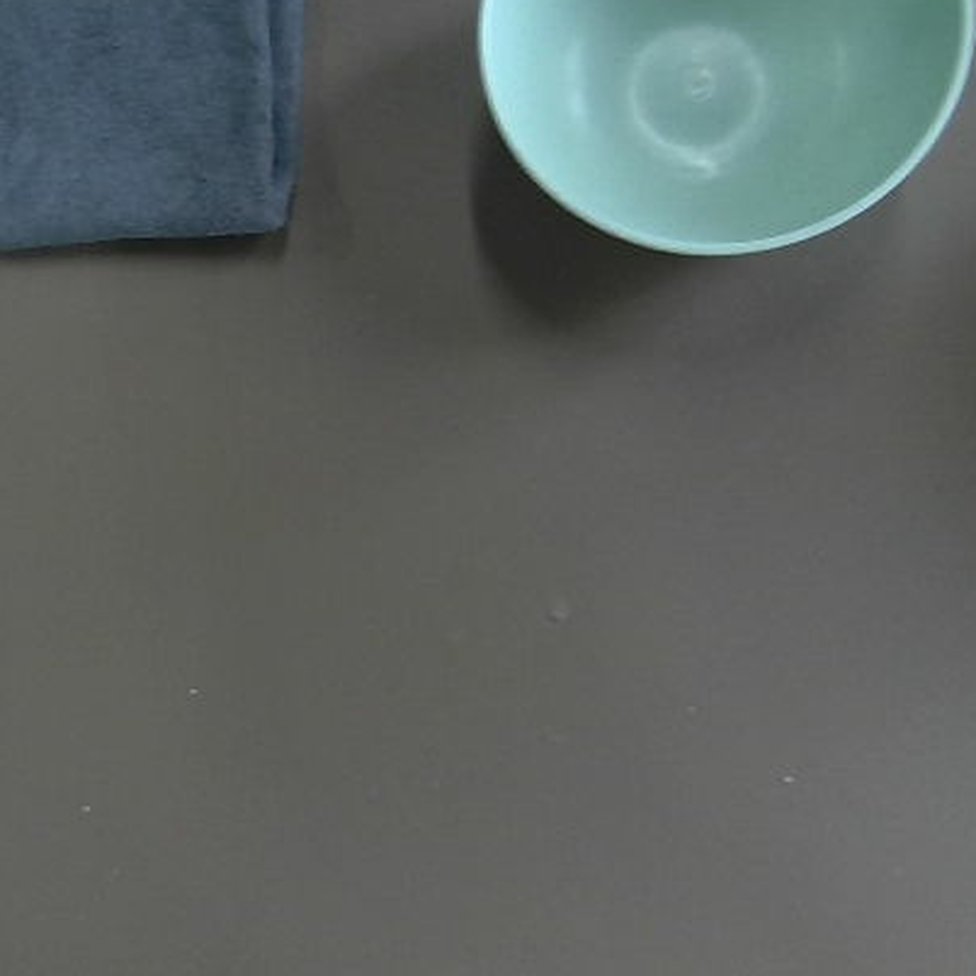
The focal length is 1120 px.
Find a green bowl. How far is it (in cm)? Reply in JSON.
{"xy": [727, 15], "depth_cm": 36.4}
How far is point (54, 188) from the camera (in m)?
0.41
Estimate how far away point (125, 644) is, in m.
0.40
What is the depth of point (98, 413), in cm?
40.7
